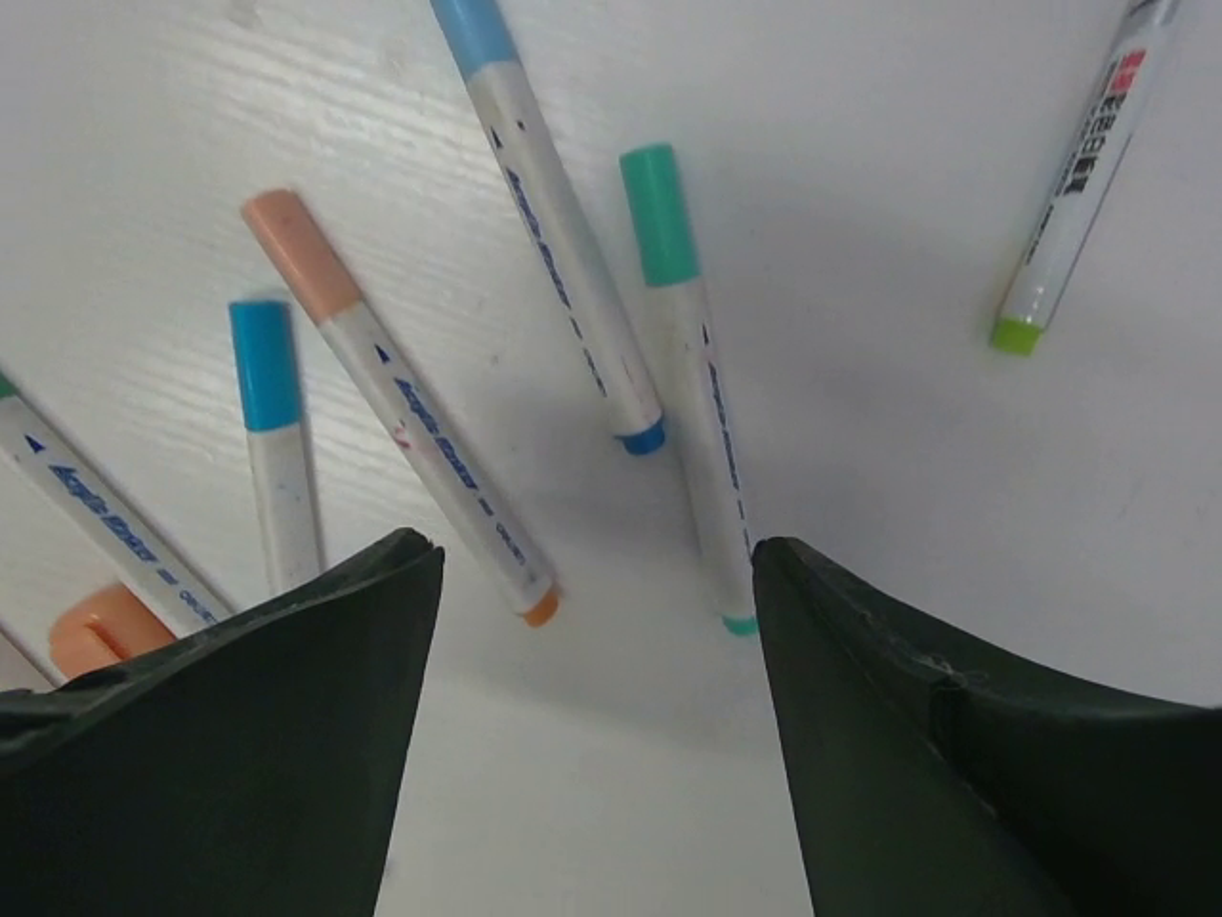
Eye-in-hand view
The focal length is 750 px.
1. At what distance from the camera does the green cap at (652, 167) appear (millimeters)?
167 millimeters
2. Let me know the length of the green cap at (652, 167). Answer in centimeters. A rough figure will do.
3 centimeters
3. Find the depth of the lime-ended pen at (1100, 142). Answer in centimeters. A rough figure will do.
17 centimeters
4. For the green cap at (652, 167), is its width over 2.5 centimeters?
no
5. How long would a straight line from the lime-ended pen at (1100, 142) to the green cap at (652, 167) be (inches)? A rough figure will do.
4 inches
